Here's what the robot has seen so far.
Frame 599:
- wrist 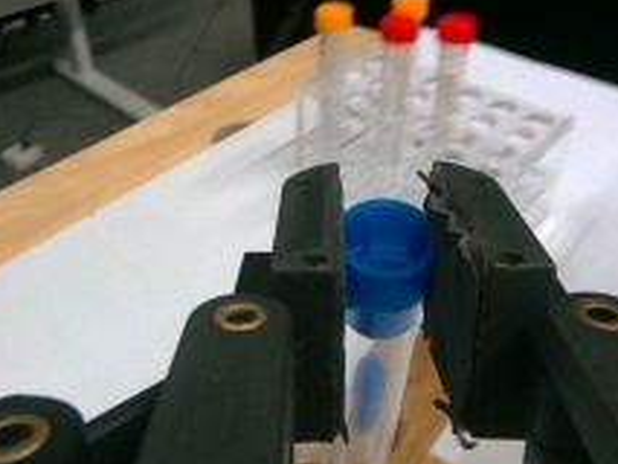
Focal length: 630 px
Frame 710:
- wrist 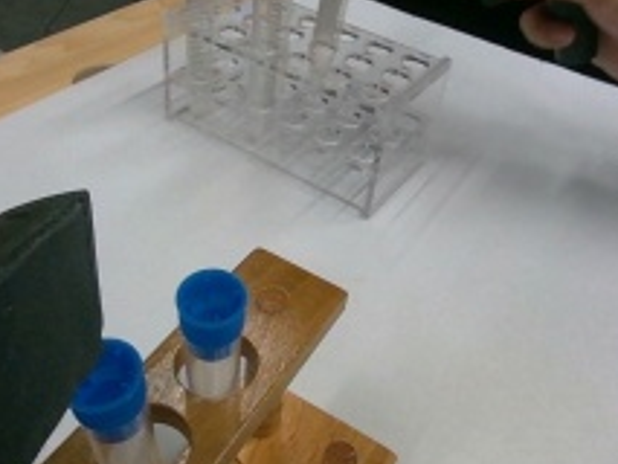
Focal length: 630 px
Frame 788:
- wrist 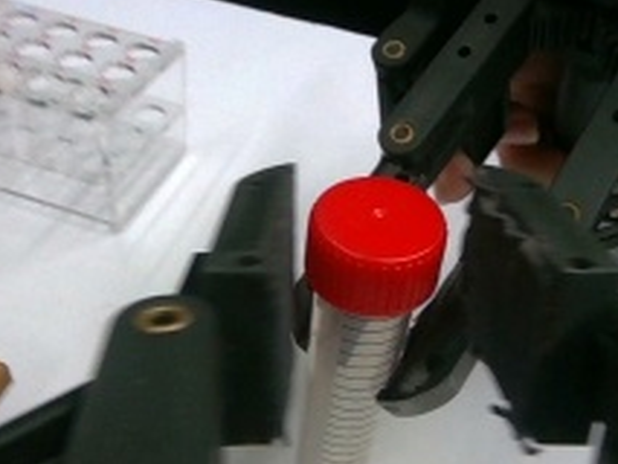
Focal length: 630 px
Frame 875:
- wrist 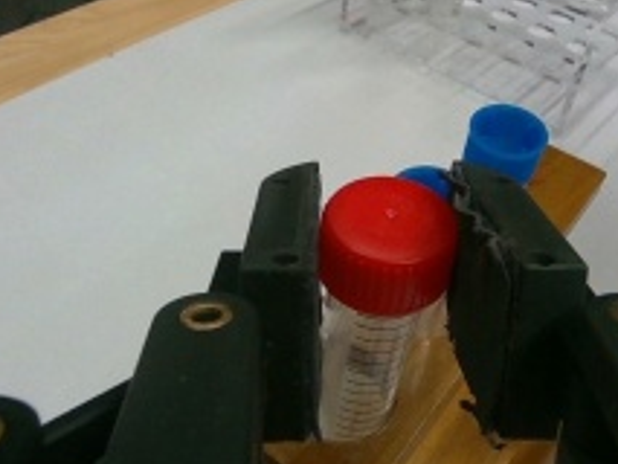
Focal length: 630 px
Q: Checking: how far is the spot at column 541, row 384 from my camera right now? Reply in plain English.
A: The camera is separated from the spot at column 541, row 384 by 2.8 in.
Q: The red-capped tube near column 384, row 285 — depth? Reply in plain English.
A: From the lens, the red-capped tube near column 384, row 285 is about 3.4 in away.
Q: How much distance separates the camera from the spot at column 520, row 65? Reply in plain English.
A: The distance between the lens and the spot at column 520, row 65 is 12.6 in.
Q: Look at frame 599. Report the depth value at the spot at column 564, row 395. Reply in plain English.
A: The spot at column 564, row 395 appears at a camera distance of 2.6 in.
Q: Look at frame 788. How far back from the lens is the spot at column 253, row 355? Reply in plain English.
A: Seen from the camera, the spot at column 253, row 355 lies at a depth of 3.0 in.
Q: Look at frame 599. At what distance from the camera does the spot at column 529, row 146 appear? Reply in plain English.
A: The spot at column 529, row 146 has a depth from the camera of 13.9 in.
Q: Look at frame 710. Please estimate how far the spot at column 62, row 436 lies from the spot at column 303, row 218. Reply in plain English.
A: The Euclidean distance from the spot at column 62, row 436 to the spot at column 303, row 218 measures 6.5 in.
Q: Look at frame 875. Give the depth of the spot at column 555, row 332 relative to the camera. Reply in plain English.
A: Seen from the camera, the spot at column 555, row 332 lies at a depth of 2.8 in.
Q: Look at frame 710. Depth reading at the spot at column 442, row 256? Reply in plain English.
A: The spot at column 442, row 256 sits 13.5 in from the camera.
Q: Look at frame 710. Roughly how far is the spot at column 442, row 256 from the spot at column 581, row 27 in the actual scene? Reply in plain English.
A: The Euclidean distance from the spot at column 442, row 256 to the spot at column 581, row 27 measures 5.6 in.
